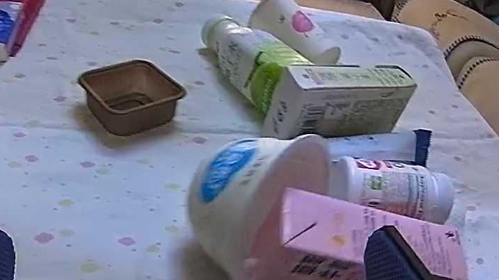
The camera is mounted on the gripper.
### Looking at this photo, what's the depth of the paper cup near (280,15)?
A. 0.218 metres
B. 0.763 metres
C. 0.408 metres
C

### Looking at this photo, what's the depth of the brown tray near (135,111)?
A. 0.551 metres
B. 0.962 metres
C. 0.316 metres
C

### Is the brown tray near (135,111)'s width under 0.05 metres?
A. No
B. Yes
A

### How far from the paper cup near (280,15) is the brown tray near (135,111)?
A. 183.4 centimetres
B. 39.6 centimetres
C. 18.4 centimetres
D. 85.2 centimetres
C

